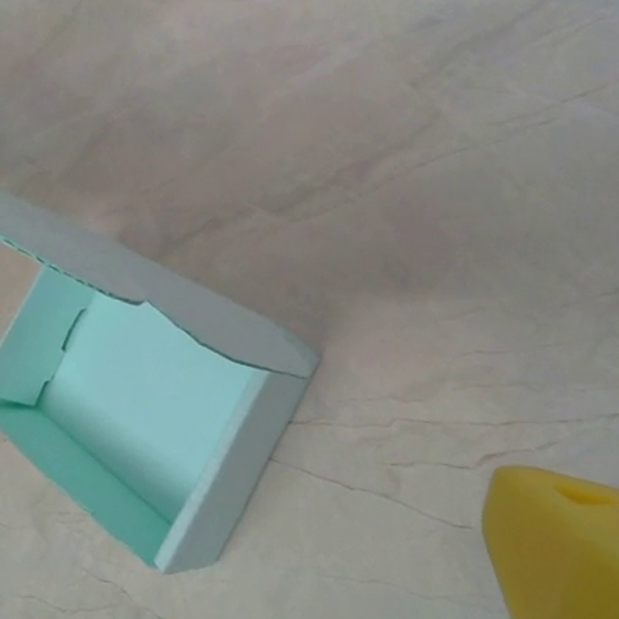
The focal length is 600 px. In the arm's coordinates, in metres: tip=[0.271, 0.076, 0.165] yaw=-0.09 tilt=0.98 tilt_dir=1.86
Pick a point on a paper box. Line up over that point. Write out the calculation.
Paper box: pixel (148, 391)
Spot straight below the gripper: (442, 523)
Error right in the image ≈ -0.134 m
Error up in the image ≈ 0.065 m
Image right, in the arm's axes = (cos(yaw), sin(yaw)) = (cos(-0.09), sin(-0.09)) = (0.996, -0.090)
Image up, in the arm's axes = (-sin(yaw), cos(yaw)) = (0.090, 0.996)
Move = error right * image right + error up * image up = -0.134 * (0.996, -0.090) + 0.065 * (0.090, 0.996) = (-0.128, 0.077) m
Goal = tip + move = (0.271, 0.076) + (-0.128, 0.077) = (0.143, 0.153) m
Length of the move = sqrt((-0.128)^2 + 0.077^2) = 0.149 m
Already lined up (within 0.02 m)? 0.149 >= 0.02, so no
